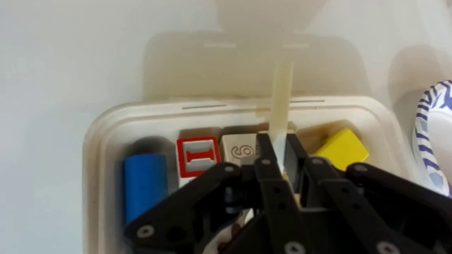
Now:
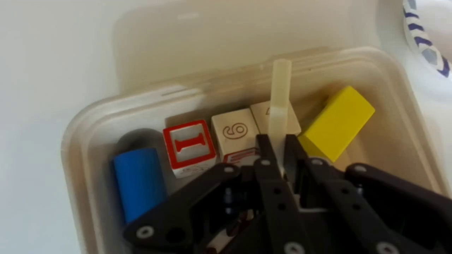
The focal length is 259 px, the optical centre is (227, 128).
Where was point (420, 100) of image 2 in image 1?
hidden
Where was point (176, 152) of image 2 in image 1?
moved
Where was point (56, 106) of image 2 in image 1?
[64, 169]
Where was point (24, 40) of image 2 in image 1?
[50, 96]
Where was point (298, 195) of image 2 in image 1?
on the gripper
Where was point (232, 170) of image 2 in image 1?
on the gripper
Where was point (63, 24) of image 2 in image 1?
[91, 86]
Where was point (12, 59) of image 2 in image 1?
[32, 113]
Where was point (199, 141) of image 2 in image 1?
moved
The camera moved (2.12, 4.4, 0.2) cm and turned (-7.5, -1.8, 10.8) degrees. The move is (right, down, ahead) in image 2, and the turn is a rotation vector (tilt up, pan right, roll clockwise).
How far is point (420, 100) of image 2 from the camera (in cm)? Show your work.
Same point in image 1: hidden, so can't triangulate
Depth ≈ 25.8 cm
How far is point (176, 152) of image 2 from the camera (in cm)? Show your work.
Same point in image 1: it moved, so can't triangulate
Depth ≈ 17.6 cm
